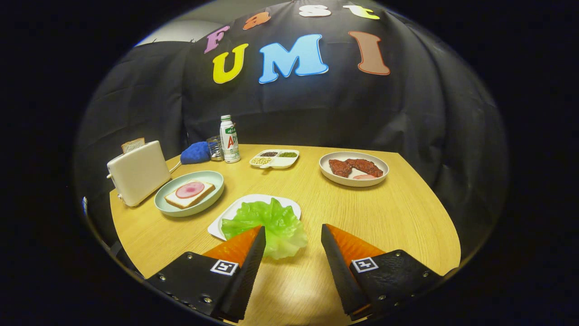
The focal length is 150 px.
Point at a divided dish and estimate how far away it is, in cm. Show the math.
Position in the image: (275, 159)
Edge pixels: (251, 158), (297, 158)
Size in pixels = 297 − 251 = 46 px
Physical size ≈ 16.9 cm
Depth = focal length × physical size ÷ size in pixels = 150 × 16.9 ÷ 46 = 55.1 cm
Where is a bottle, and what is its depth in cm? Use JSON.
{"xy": [230, 139], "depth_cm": 50.3}
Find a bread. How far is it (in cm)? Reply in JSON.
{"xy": [189, 201], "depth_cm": 26.2}
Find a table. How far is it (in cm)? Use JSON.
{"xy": [398, 217], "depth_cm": 21.8}
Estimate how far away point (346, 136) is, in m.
0.627
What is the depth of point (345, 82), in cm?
50.0
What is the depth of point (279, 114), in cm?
66.7
